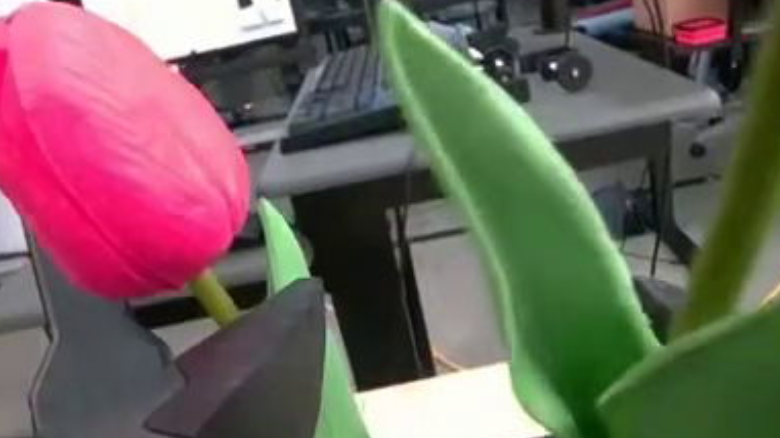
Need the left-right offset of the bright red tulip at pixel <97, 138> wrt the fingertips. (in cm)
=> Best guess: 5.3 cm left.
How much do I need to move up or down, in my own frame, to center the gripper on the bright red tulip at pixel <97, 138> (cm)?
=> That's 3.2 cm up, gripper frame.
